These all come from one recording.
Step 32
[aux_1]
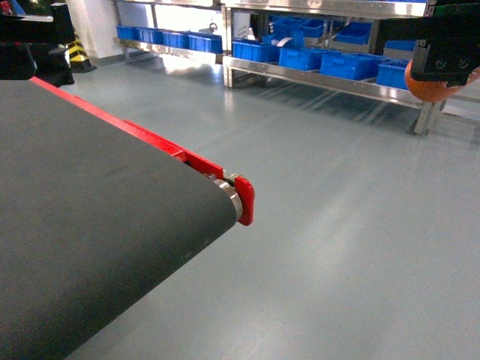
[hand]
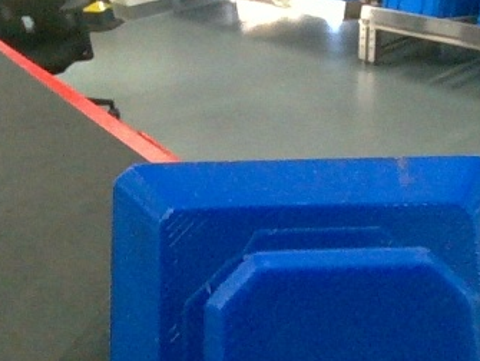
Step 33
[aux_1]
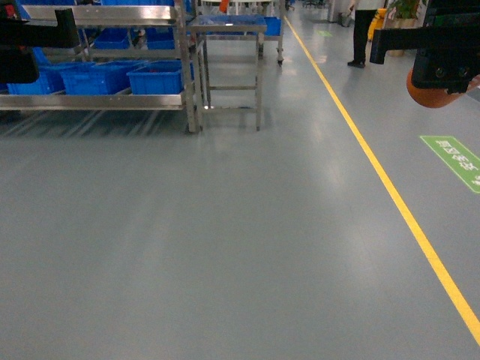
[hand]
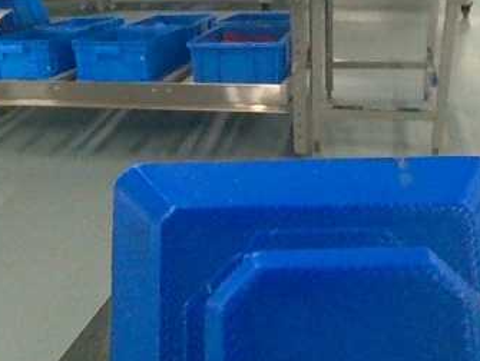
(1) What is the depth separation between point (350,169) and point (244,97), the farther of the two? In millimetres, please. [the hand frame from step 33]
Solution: 2031 mm
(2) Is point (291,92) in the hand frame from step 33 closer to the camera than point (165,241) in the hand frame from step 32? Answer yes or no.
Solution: no
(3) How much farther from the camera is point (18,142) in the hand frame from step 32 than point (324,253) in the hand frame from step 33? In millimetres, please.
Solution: 778 mm
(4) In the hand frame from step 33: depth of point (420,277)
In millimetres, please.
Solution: 62 mm
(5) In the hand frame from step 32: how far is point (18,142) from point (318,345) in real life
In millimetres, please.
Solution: 850 mm
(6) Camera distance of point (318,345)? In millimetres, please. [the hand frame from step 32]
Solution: 61 mm
